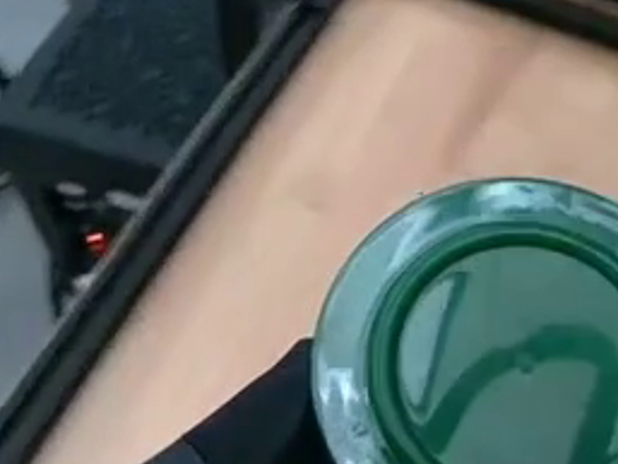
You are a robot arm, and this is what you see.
The camera sees the small round green-lidded spice jar at (523, 381) at a depth of 8 cm.
The camera sees pixel (268, 234) at a depth of 45 cm.
The camera sees pixel (49, 46) at a depth of 91 cm.
The camera sees pixel (455, 306) at a depth of 8 cm.
The camera sees pixel (448, 15) at a depth of 56 cm.
